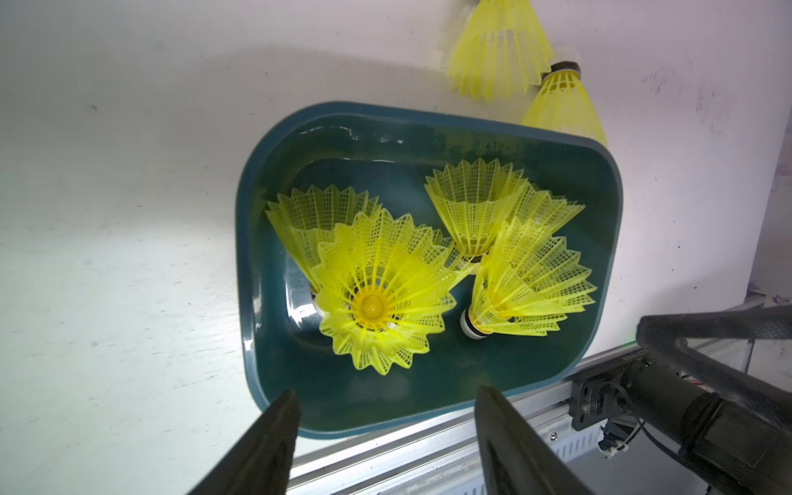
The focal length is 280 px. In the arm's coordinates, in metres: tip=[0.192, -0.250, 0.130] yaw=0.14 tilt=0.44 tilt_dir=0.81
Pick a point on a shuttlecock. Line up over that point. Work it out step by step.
Shuttlecock: pixel (386, 279)
Spot straight below the gripper: (359, 333)
Gap right in the image ~ 0.019 m
Gap up in the image ~ 0.020 m
Image right, in the arm's axes = (cos(yaw), sin(yaw)) = (cos(0.14), sin(0.14)) = (0.990, 0.140)
Image up, in the arm's axes = (-sin(yaw), cos(yaw)) = (-0.140, 0.990)
Move = gap right * image right + gap up * image up = 0.019 * (0.990, 0.140) + 0.020 * (-0.140, 0.990) = (0.016, 0.022) m
Goal = tip + move = (0.192, -0.250) + (0.016, 0.022) = (0.208, -0.228) m
Length of the move = sqrt(0.016**2 + 0.022**2) = 0.027 m
Lined up already (within 0.02 m)? 0.027 >= 0.02, so no
